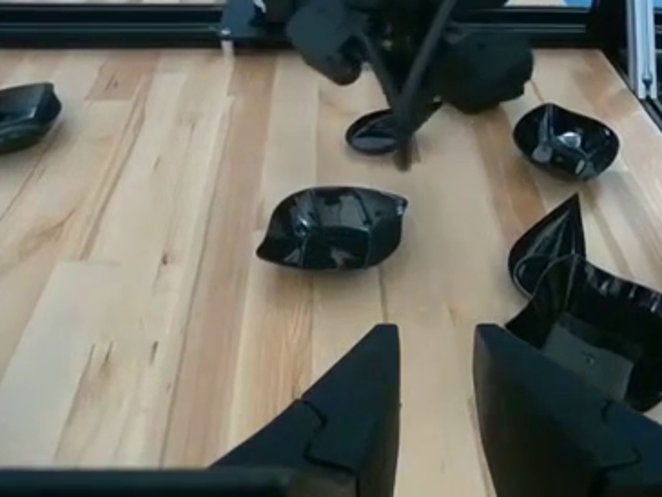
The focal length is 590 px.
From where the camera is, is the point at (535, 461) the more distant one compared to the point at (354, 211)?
No.
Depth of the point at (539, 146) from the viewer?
470 millimeters.
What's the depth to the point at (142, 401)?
333 millimeters.
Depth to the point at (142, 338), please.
366 millimeters.
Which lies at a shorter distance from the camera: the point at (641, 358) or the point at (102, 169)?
The point at (641, 358).
